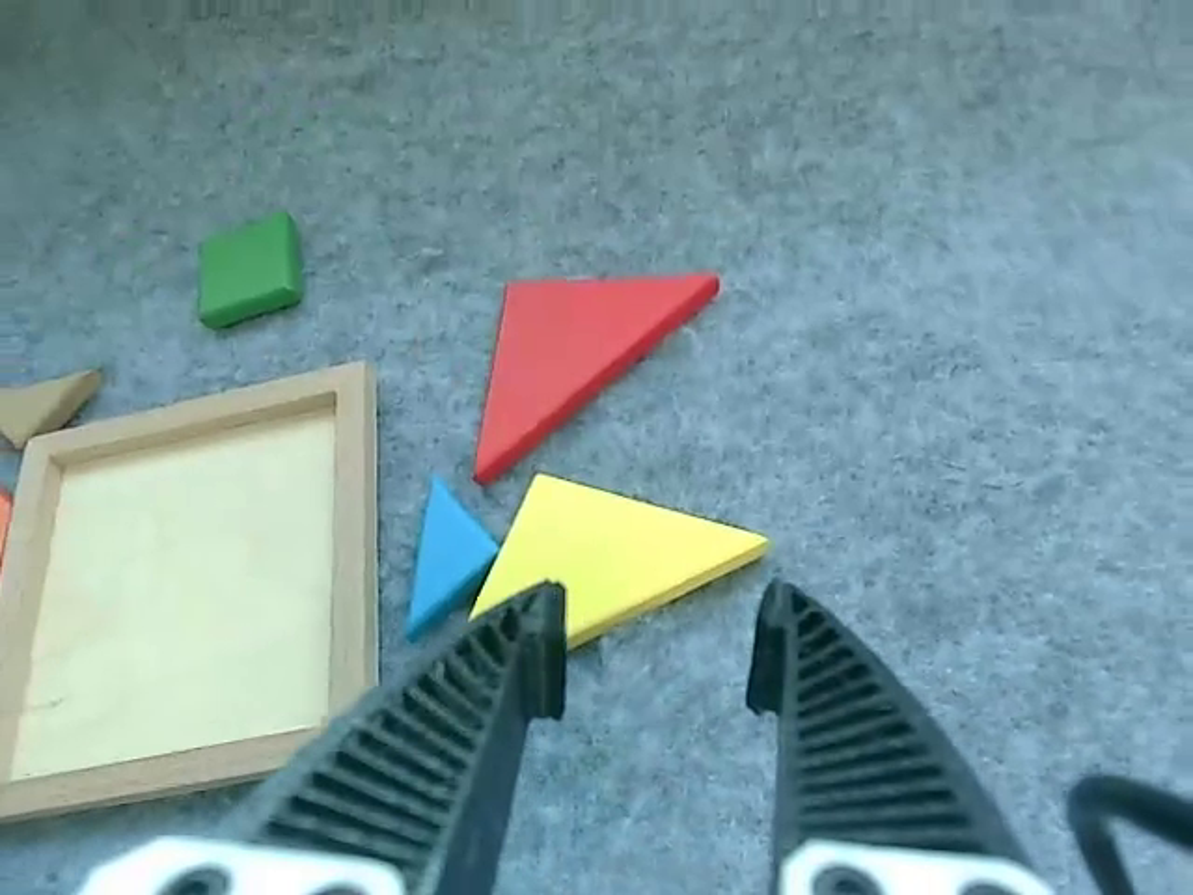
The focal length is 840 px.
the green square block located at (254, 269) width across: 3.6 cm
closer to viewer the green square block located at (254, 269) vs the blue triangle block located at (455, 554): The blue triangle block
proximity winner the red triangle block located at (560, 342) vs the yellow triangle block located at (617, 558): The yellow triangle block
